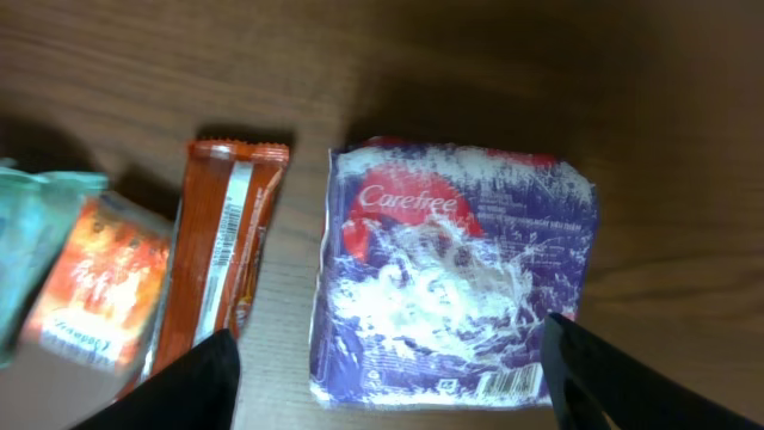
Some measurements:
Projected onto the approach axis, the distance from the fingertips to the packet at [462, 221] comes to 7 centimeters.
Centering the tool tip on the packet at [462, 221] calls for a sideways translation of 3 centimeters to the right.
